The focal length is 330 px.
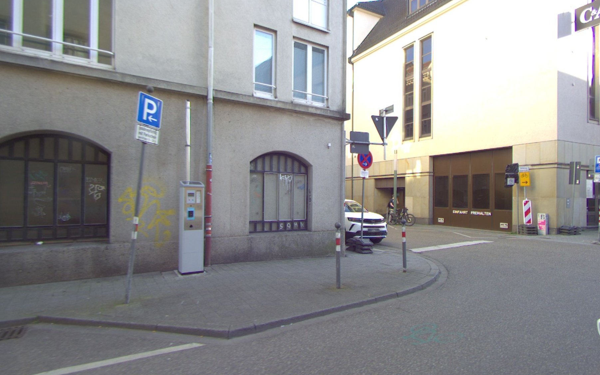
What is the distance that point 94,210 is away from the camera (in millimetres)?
6169

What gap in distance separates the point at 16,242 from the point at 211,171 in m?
3.47

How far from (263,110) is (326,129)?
182 centimetres

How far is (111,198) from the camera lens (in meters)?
5.94

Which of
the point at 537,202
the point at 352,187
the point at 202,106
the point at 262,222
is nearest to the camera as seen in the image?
the point at 202,106

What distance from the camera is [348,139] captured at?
920cm

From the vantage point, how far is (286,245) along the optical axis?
789cm

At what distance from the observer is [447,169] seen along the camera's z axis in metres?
19.6

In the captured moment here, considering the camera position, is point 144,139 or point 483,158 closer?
point 144,139

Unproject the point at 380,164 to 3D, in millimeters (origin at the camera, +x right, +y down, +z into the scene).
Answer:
(5822, -1623, 23847)

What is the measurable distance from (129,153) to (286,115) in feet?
11.7

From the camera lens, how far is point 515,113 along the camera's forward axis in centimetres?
1597

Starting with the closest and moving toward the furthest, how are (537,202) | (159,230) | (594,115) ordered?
(159,230) < (537,202) < (594,115)

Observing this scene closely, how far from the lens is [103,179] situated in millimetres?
6173

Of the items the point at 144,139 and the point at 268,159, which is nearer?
the point at 144,139

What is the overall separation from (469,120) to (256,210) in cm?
1499

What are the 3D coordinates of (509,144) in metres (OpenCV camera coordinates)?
(10.10, -1.99, 16.03)

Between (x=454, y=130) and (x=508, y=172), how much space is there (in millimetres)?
4191

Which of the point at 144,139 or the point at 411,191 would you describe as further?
the point at 411,191

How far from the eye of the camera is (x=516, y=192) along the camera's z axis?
51.6ft

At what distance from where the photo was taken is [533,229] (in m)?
14.9

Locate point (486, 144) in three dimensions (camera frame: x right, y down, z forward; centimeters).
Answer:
(966, -215, 1716)

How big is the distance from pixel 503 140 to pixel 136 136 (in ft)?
56.3
